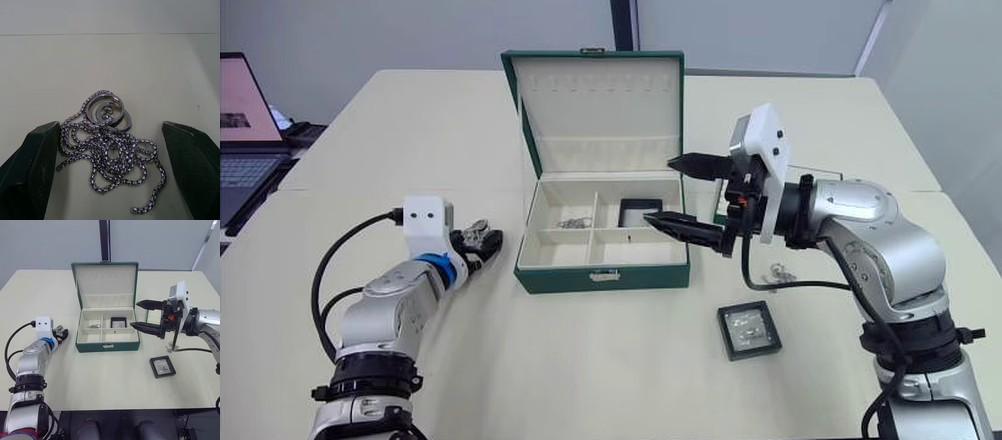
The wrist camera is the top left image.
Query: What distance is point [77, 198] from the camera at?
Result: Around 8.5 cm
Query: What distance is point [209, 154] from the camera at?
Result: Around 6.5 cm
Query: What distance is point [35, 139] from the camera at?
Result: Around 6.7 cm
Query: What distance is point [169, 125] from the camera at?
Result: Around 8.8 cm
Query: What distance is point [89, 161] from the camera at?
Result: Around 9.5 cm
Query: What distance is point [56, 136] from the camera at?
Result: Around 9.3 cm
